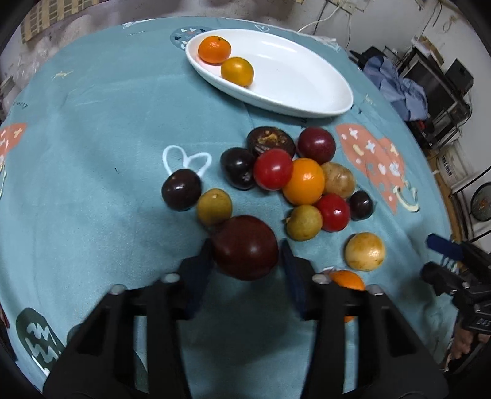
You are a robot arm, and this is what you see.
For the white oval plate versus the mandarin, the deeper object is the white oval plate.
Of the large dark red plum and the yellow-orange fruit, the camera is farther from the yellow-orange fruit.
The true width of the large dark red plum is 0.037 m.
